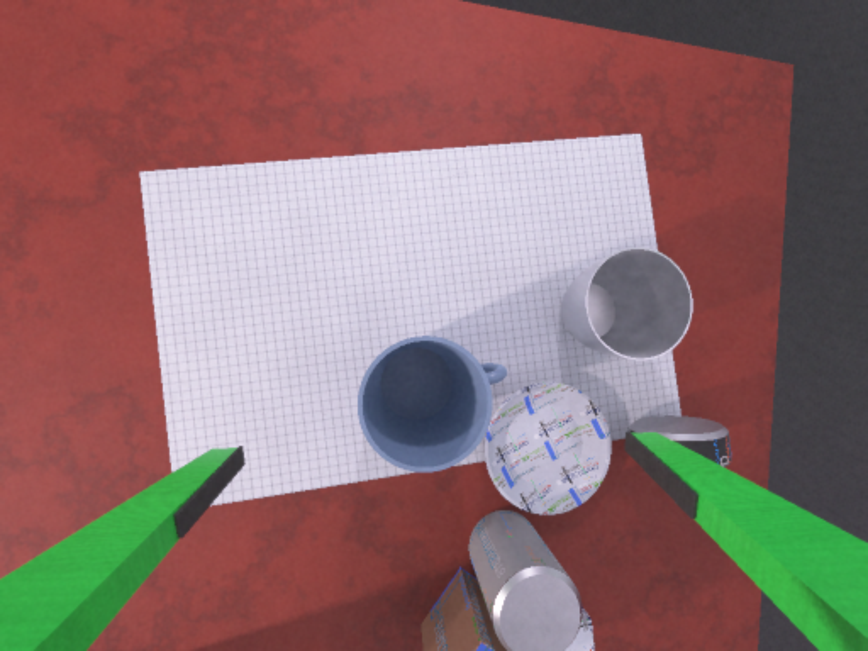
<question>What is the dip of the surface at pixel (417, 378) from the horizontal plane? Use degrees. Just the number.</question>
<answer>0</answer>
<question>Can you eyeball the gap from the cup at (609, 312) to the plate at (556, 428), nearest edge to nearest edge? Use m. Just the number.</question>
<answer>0.046</answer>
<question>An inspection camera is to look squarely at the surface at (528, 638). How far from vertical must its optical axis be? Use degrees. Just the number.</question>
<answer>0</answer>
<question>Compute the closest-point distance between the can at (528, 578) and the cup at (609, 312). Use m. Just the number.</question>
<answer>0.183</answer>
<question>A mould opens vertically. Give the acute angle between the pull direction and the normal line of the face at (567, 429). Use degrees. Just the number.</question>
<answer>0</answer>
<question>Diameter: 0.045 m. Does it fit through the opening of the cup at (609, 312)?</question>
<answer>Yes.</answer>
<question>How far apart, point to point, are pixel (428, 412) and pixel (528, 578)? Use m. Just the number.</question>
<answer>0.170</answer>
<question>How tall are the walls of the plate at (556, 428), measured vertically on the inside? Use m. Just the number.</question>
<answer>0.013</answer>
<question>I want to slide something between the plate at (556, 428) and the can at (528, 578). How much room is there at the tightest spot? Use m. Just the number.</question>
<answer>0.009</answer>
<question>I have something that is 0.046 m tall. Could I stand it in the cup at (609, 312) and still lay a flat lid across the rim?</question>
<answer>Yes.</answer>
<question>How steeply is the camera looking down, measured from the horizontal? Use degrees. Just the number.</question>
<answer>84</answer>
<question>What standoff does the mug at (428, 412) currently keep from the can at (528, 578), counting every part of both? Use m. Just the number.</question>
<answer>0.110</answer>
